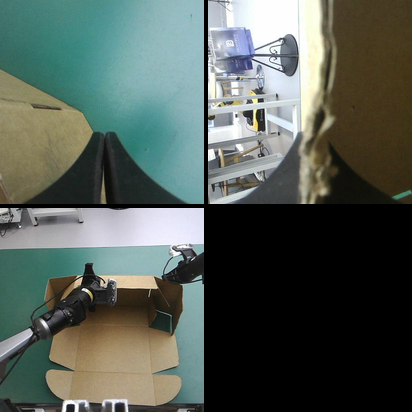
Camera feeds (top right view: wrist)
range the surface at (294, 187) to the surface at (384, 196) = 2.7 cm.
measured depth of the surface at (384, 196) = 6.1 cm.
Distance (the surface at (272, 179), the surface at (288, 161)) = 1.3 cm.
estimated depth of the surface at (294, 187) = 6.8 cm.
further back: the surface at (284, 193) or the surface at (288, 161) = The surface at (288, 161).
the surface at (272, 179) depth value = 7.4 cm.
